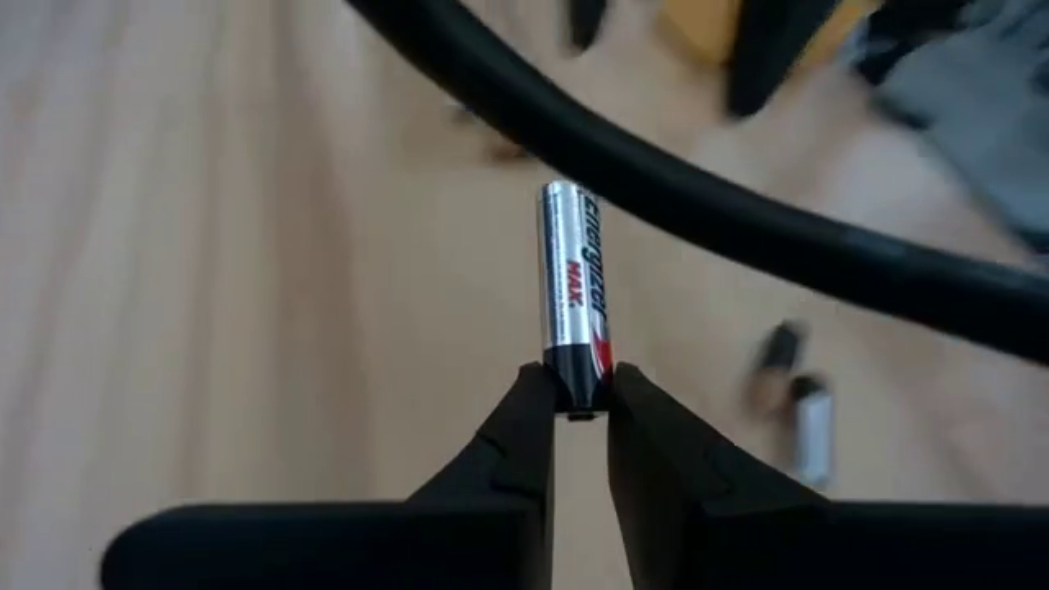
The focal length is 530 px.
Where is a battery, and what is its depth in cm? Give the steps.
Location: (577, 346)
Edge pixels: (542, 301), (604, 298)
Size in the image = sqrt((604 - 542)**2 + (301 - 298)**2) = 62 px
Actual size ~ 1.3 cm
Distance = focal length * actual size / size in the image = 530 * 1.3 / 62 = 11.1 cm
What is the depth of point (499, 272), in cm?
22.1
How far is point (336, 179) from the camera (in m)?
0.227
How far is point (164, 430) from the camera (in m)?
0.151
